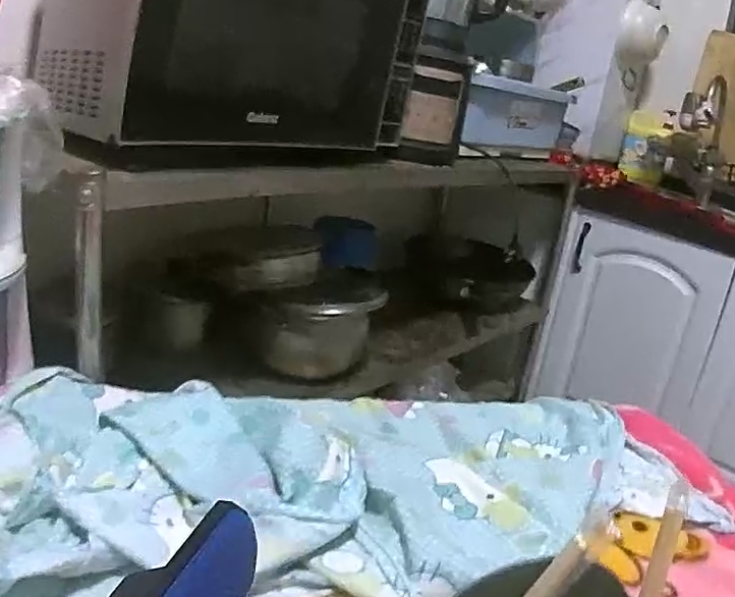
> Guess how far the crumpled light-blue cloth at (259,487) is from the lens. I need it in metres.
About 0.45m from the camera.
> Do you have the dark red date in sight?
no
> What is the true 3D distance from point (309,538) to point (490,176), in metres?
The distance is about 0.85m.
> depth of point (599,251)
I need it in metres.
Roughly 1.45m from the viewpoint.
